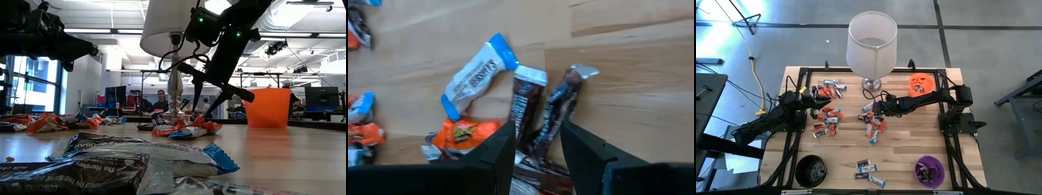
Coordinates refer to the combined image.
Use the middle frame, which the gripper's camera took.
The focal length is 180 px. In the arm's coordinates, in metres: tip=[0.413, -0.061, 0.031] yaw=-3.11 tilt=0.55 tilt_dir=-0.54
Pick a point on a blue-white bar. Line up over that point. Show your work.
Blue-white bar: at (475, 75)
Where the gripper would land: (554, 119)
Error right in the picture ≈ -0.077 m
Error up in the picture ≈ 0.034 m
Picture right, in the arm's axes = (cos(yaw), sin(yaw)) = (cos(-3.11), sin(-3.11)) = (-1.000, -0.032)
Picture up, in the arm's axes = (-sin(yaw), cos(yaw)) = (0.032, -1.000)
Move = error right × picture right + error up × picture up = -0.077 × (-1.000, -0.032) + 0.034 × (0.032, -1.000) = (0.078, -0.032) m
Goal = tip + move = (0.413, -0.061) + (0.078, -0.032) = (0.491, -0.093) m
Length of the move = √(0.078² + (-0.032)²) = 0.084 m
Lined up to begin with (within 0.02 m)? 0.084 ≥ 0.02, so no
